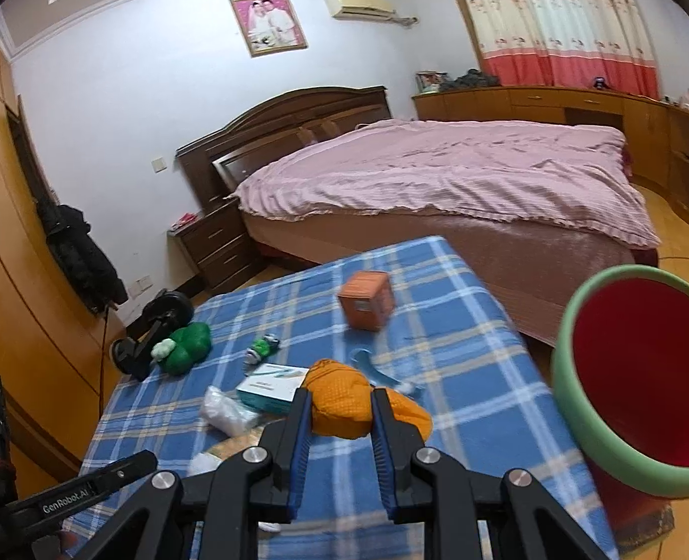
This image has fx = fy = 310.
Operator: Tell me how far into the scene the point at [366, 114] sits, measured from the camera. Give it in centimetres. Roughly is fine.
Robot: 257 centimetres
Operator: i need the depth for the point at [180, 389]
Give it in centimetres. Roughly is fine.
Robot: 34 centimetres
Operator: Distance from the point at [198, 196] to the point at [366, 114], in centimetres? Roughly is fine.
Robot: 167 centimetres
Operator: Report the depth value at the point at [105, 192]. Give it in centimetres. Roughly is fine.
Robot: 148 centimetres
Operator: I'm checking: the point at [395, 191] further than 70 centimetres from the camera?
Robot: Yes
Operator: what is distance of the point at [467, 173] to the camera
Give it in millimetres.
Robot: 869 millimetres
